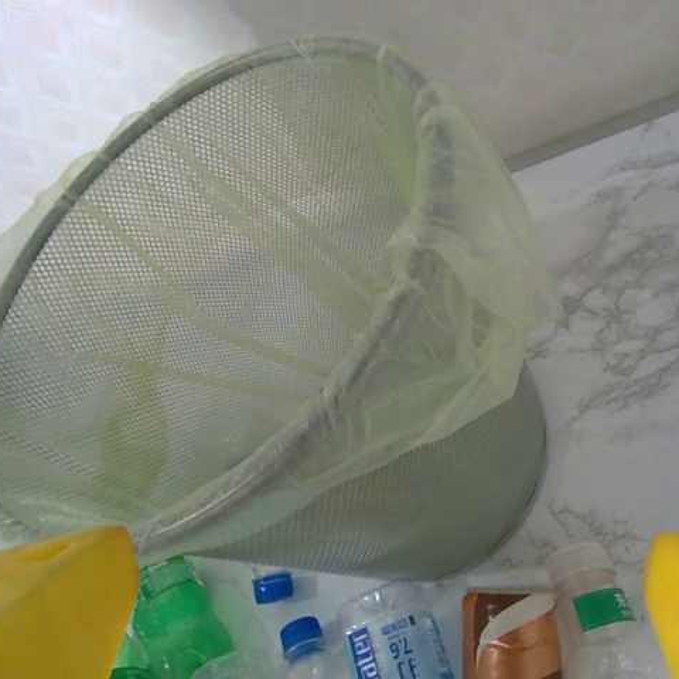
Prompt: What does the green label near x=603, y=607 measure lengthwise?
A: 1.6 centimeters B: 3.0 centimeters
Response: B

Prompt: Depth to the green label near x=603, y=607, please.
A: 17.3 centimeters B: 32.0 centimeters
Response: B

